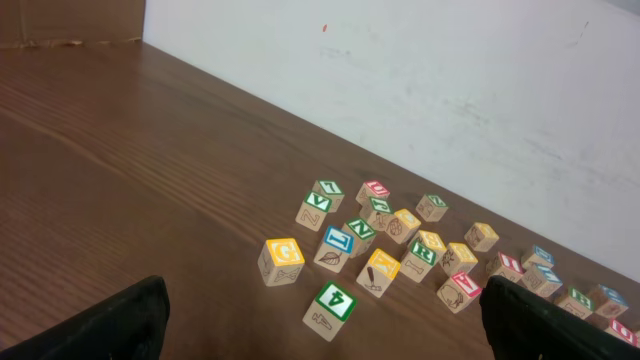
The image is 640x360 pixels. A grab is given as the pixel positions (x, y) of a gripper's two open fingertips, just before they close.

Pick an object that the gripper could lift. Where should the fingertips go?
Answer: [[303, 296], [351, 335]]

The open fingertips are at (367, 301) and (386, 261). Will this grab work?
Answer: Yes

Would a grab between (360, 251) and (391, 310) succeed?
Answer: No

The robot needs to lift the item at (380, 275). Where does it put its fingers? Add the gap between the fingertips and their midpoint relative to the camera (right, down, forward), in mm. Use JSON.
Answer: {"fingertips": [[353, 263], [395, 293]], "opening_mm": 51, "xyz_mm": [54, 102, 341]}

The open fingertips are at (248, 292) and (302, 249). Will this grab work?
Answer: Yes

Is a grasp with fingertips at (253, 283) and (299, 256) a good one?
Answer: Yes

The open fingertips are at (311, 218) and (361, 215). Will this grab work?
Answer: No

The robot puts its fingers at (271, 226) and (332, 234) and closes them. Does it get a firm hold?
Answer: No

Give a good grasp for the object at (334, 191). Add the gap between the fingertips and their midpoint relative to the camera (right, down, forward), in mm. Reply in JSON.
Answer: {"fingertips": [[299, 198], [337, 217]], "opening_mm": 52, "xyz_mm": [-5, 35, 404]}

